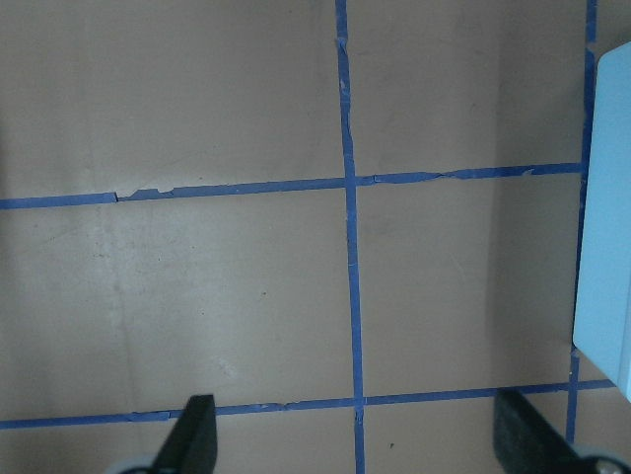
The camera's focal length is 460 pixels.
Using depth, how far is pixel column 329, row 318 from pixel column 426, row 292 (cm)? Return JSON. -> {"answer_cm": 10.5}
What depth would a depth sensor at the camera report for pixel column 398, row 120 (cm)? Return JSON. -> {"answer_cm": 44.5}
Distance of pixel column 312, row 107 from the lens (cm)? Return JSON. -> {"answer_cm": 44.0}
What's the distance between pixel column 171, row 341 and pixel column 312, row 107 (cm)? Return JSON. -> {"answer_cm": 28.1}
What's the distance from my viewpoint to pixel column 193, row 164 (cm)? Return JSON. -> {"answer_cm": 44.8}
